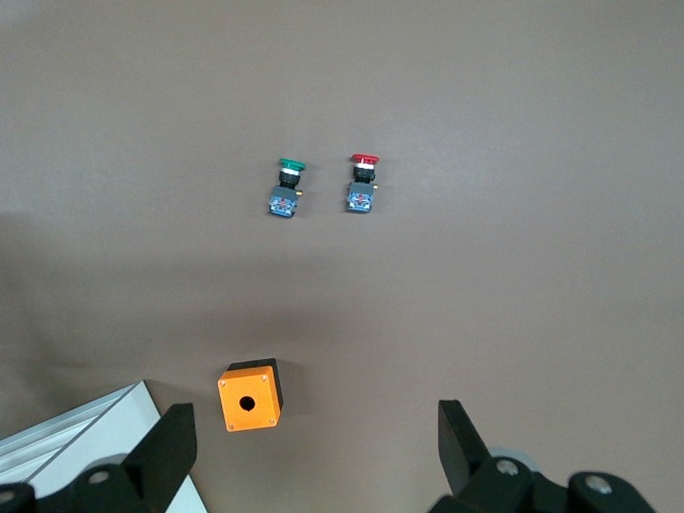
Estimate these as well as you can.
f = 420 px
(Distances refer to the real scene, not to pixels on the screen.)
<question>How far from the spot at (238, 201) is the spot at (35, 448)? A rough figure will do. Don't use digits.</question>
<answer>Forty-three centimetres.</answer>
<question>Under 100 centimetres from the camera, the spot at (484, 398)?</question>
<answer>Yes.</answer>
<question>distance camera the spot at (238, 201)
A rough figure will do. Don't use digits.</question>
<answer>Sixty centimetres.</answer>
